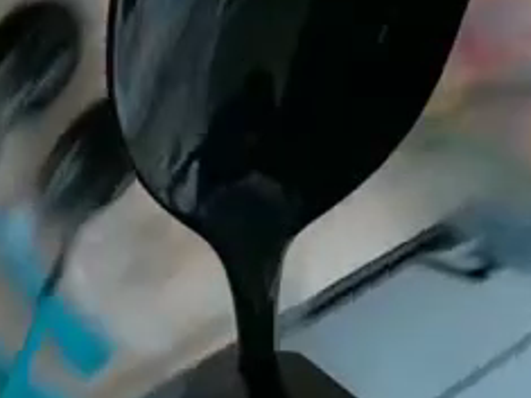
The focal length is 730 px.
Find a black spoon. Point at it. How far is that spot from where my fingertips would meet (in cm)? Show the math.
Where the fingertips would meet: pixel (246, 386), depth ~ 11.0 cm
Black spoon: pixel (297, 28), depth ~ 10.2 cm
Forward = object depth - fingertip depth = 10.2 - 11.0 = -0.8 cm
Right of the fingertips ~ 0.7 cm
Down from the fingertips ~ -5.1 cm
Straight-line distance = sqrt(forward**2 + right**2 + down**2) = sqrt((-0.8)**2 + 0.7**2 + (-5.1)**2) = 5.2 cm
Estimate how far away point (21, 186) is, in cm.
27.1
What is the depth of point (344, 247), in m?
0.385
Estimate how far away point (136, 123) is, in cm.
10.1
